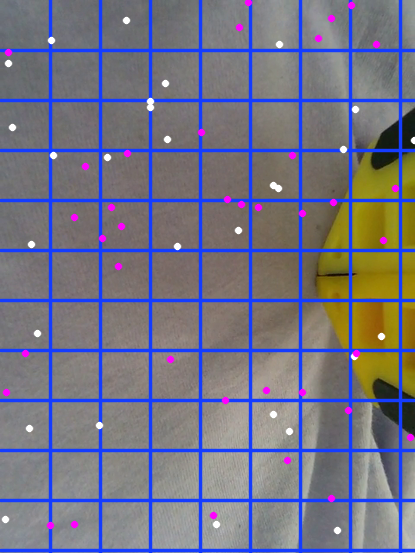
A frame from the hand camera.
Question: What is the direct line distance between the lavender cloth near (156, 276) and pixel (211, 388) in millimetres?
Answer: About 30 millimetres.

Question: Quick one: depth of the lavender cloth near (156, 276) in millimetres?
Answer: About 70 millimetres.

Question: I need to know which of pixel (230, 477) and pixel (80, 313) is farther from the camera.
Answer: Pixel (230, 477).

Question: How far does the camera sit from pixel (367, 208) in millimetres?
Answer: About 70 millimetres.

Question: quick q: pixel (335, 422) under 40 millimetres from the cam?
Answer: No.

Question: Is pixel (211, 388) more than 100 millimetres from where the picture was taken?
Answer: No.

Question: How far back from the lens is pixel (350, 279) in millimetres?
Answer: About 72 millimetres.

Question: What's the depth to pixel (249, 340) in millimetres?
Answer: About 83 millimetres.

